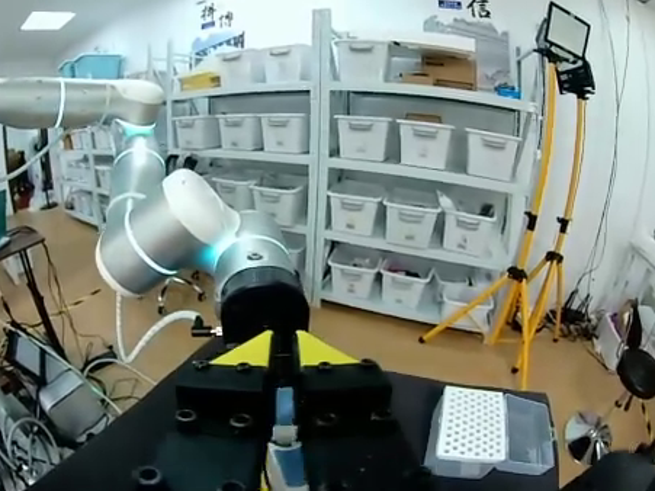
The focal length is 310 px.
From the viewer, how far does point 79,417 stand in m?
0.726

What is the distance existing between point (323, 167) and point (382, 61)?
26.17 inches

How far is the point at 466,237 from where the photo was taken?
4.930ft

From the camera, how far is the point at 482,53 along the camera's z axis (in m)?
1.499

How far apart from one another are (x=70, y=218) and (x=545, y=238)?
5189mm

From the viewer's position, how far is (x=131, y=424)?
34.0 cm

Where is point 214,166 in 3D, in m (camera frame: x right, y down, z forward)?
(-0.921, -0.648, 2.329)

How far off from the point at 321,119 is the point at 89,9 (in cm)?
322.6

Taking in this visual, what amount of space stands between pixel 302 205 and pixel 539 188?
1337mm

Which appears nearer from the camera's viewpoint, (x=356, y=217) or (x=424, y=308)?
(x=356, y=217)

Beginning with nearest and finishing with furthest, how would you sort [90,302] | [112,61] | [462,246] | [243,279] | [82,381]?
[243,279], [82,381], [462,246], [90,302], [112,61]

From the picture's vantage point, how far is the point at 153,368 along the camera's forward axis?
1307 mm

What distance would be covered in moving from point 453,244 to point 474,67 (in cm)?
100.2

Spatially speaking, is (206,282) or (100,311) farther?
(206,282)

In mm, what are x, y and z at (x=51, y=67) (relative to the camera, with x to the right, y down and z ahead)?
(-4637, -3022, 2922)

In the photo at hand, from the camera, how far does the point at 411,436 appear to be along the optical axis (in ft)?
1.285

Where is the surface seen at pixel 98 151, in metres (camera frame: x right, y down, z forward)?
(-2.271, -0.916, 2.324)

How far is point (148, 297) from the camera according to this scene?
1872mm

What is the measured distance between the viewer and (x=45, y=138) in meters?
3.268

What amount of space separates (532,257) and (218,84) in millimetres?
2436

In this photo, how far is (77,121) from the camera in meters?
0.397

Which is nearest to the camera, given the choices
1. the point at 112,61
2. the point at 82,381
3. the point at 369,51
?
the point at 82,381

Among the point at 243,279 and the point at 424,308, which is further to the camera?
the point at 424,308
